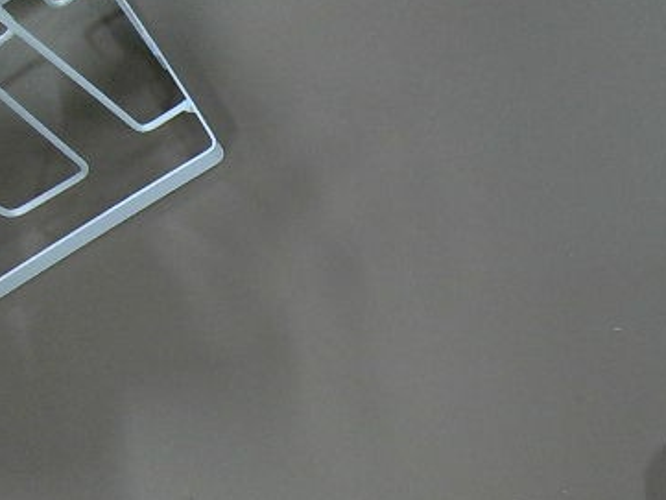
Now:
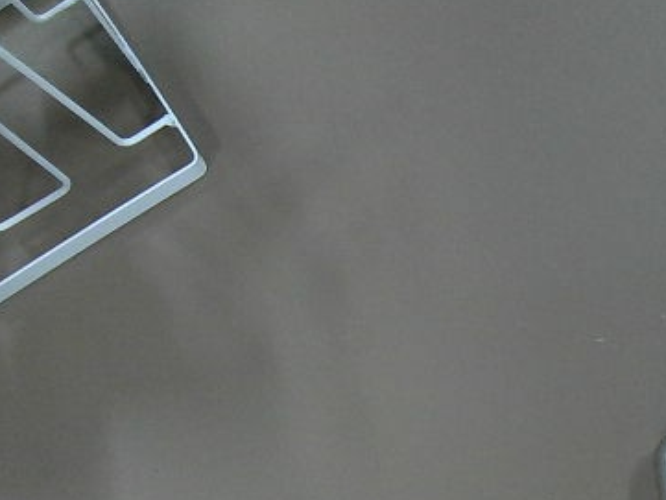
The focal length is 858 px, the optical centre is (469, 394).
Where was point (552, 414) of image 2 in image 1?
[568, 403]
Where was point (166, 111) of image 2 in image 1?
[184, 97]
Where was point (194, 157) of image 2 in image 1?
[212, 143]
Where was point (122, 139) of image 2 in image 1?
[141, 124]
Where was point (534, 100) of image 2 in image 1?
[551, 89]
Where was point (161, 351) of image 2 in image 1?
[177, 337]
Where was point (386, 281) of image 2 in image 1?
[402, 269]
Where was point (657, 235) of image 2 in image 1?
out of view
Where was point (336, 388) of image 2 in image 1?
[352, 375]
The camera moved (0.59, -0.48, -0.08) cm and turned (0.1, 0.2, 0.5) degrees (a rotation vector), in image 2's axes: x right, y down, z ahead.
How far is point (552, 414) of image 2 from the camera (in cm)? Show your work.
Same point in image 1: (568, 403)
Lens distortion: small
With the camera's turn undone = (568, 403) rotated by (-0.1, -0.2, -0.5) degrees = (565, 404)
Parallax in x = 565 - 552 = 13 px
Pixels from centre = 565 - 469 = 96 px
Depth = (focal length · move right - pixels from centre · move ahead) / parallax = (858 · 0.59 - 96 · (-0.08)) / 13 = (506.22 - (-7.68)) / 13 = 513.9 / 13 = 39.5 cm
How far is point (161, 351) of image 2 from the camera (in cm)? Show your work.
Same point in image 1: (177, 337)
Lens distortion: small
With the camera's turn undone = (177, 337) rotated by (-0.1, -0.2, -0.5) degrees = (173, 341)
Parallax in x = 173 - 161 = 12 px
Pixels from centre = 173 - 469 = -296 px
Depth = (focal length · move right - pixels from centre · move ahead) / parallax = (858 · 0.59 - (-296) · (-0.08)) / 12 = (506.22 - 23.68) / 12 = 482.54 / 12 = 40.2 cm
